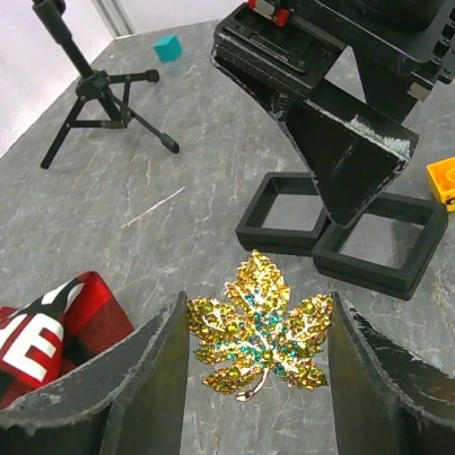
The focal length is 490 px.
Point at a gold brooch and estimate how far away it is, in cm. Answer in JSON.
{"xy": [269, 342], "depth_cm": 13.8}
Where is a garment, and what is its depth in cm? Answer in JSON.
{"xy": [36, 340], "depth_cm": 28.7}
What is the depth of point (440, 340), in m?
0.285
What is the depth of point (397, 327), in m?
0.299
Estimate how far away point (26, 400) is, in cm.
7.4
